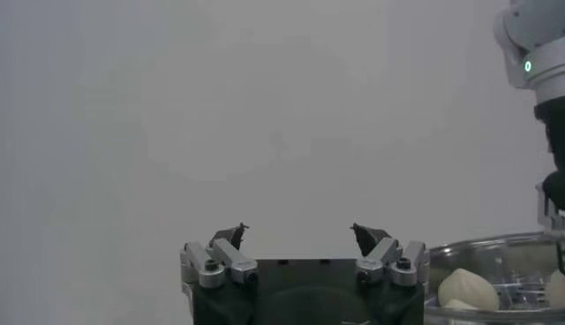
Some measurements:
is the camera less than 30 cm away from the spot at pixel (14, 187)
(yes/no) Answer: No
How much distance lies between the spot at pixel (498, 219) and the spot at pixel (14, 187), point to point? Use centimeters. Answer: About 108.4 cm
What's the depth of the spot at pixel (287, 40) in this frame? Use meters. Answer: About 0.662 m
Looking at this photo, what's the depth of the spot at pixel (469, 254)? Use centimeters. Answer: About 46.2 cm
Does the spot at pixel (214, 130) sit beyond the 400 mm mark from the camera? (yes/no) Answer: Yes
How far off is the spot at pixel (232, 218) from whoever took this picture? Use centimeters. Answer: About 64.4 cm
